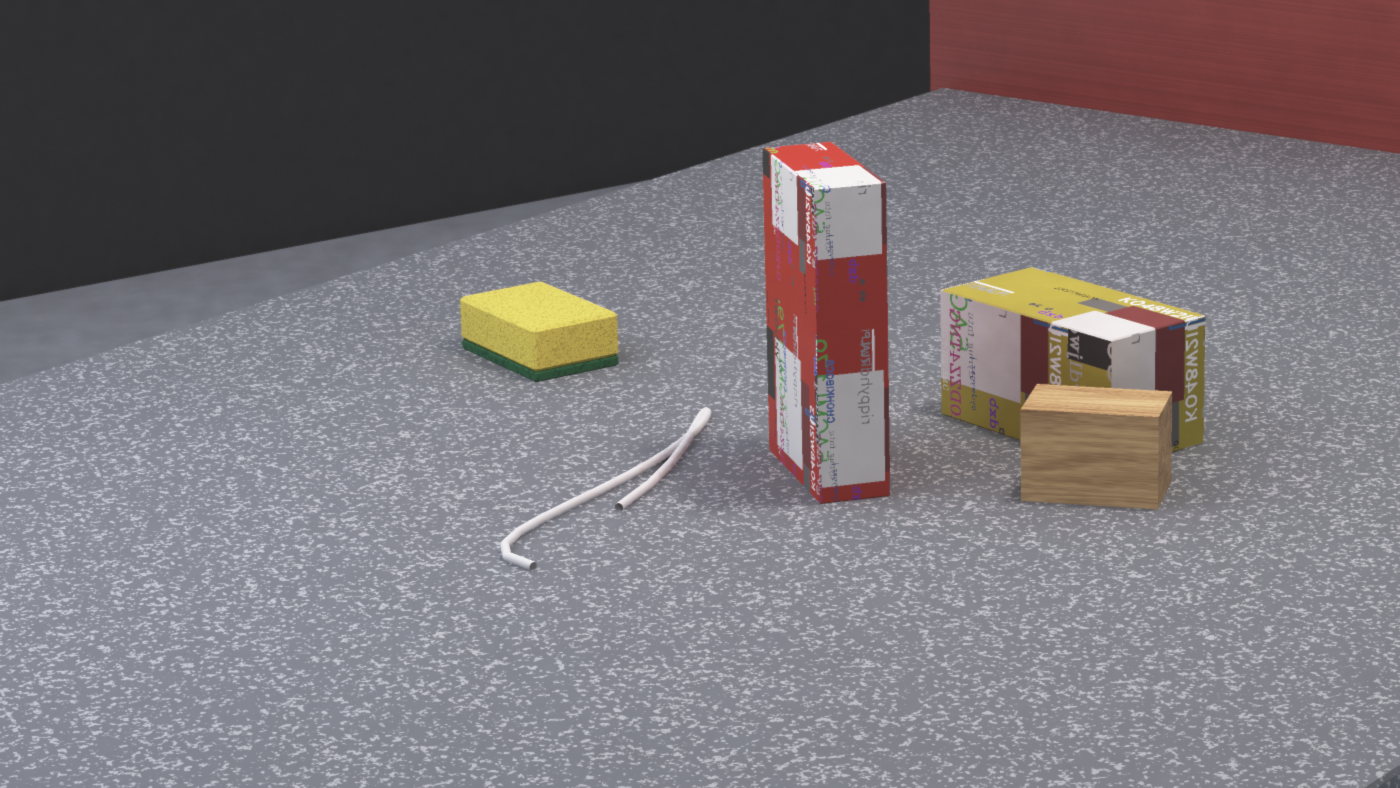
The real-world distance between the sponge @ <539, 331> and the box @ <1064, 348> is approximately 0.33 m.
Measured from the camera, the spot at pixel <535, 360> is 2.14 m away.
The range from the camera to the sponge @ <539, 331> is 2.14 m.
The z-distance from the camera to the box @ <1064, 348> is 1.97 m.
The z-distance from the camera to the spot at pixel <1131, 344> is 1.95 m.
The camera sees the spot at pixel <486, 356> at a depth of 2.19 m.
